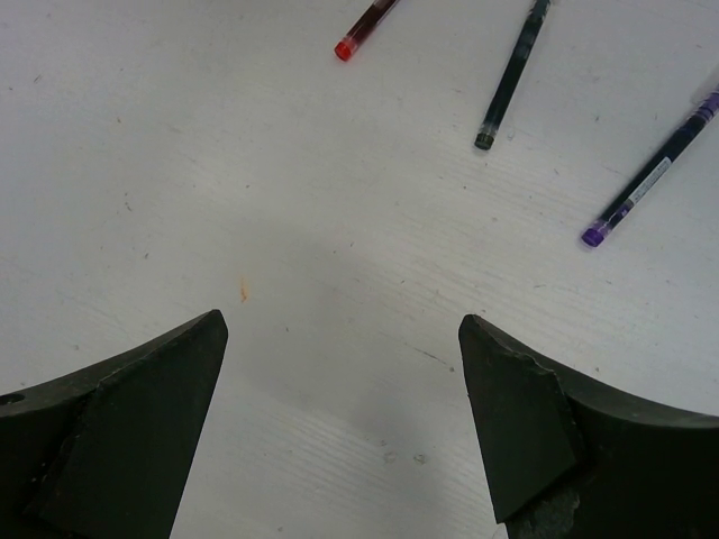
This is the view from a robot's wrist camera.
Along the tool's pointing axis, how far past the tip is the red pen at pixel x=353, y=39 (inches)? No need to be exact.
In the gripper's forward direction, the gap from the tips to the red pen at pixel x=353, y=39 measures 7 inches.
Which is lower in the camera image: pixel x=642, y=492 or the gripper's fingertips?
Pixel x=642, y=492 is lower in the camera image.
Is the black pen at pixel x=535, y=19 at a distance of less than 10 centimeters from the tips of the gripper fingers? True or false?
False
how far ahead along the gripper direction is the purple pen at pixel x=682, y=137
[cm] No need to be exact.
Along where the gripper points, the separation between its tips and the purple pen at pixel x=682, y=137 is 12 centimeters.
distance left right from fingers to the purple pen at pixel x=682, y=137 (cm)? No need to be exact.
The horizontal offset in the image from the tool tip to the purple pen at pixel x=682, y=137 is 17 centimeters to the right.
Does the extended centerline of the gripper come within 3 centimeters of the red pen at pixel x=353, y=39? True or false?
True
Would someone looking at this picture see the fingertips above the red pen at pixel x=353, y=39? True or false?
False.
